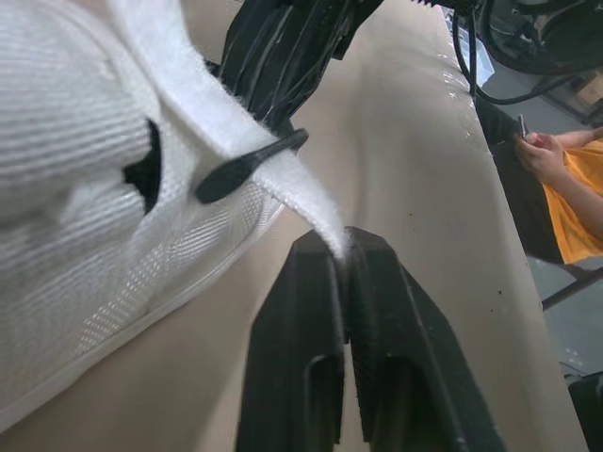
In the depth comparison of the spot at pixel (x=365, y=71) and the spot at pixel (x=259, y=87), the closer one is the spot at pixel (x=259, y=87).
Of the two, the spot at pixel (x=276, y=21) and the spot at pixel (x=213, y=269), the farther is the spot at pixel (x=213, y=269).
From the lens, the spot at pixel (x=319, y=247) is about 3.1 inches away.
distance from the spot at pixel (x=365, y=71) to the spot at pixel (x=86, y=365) is roughly 9.7 inches
